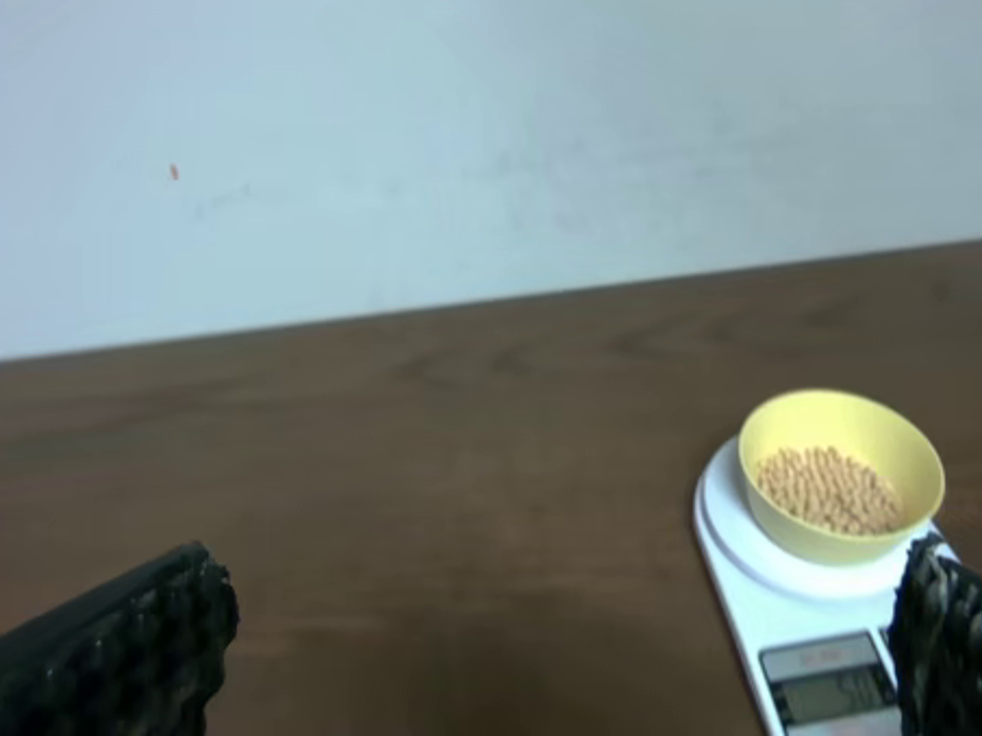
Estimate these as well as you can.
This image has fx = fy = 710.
gripper advance to level with the yellow bowl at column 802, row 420: 33.7 cm
lateral correction for the white scale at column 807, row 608: Right
the yellow bowl left or right of hand: Right
the white scale offset from the jaw tips along pointing direction: 23.3 cm
